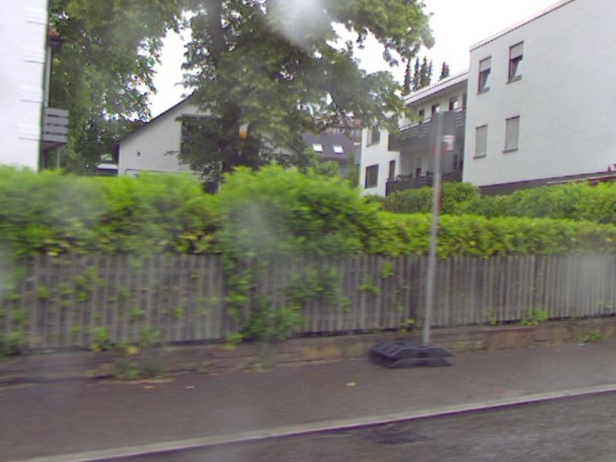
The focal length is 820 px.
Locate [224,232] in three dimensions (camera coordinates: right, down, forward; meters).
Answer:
(-0.85, 0.01, 8.27)

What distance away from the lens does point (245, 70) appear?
23656mm

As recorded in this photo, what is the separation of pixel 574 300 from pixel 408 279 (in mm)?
3137

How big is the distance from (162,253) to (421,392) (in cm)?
383

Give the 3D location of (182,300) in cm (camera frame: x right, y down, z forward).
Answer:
(-123, 65, 791)

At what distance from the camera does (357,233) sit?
944 cm

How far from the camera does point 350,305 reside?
30.1 feet

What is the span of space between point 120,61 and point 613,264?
3261cm

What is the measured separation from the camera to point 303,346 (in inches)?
341

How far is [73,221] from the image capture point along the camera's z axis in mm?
7283

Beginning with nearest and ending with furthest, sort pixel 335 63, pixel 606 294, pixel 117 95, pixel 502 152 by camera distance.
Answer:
pixel 606 294 → pixel 335 63 → pixel 502 152 → pixel 117 95

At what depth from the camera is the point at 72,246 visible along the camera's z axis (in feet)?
23.8

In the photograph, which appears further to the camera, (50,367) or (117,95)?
(117,95)

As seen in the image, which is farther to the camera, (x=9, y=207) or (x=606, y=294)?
(x=606, y=294)

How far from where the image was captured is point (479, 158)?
35610 millimetres

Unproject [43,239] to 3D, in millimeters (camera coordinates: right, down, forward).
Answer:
(-2361, 76, 7152)

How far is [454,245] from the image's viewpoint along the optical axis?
10.2 m

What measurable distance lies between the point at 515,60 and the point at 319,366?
86.9ft

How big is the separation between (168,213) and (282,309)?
1.59 meters

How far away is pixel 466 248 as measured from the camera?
10.3 m

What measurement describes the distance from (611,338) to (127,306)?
7.04m

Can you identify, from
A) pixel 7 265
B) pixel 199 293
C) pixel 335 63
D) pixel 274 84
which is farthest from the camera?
pixel 335 63

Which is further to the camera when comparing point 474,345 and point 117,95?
point 117,95
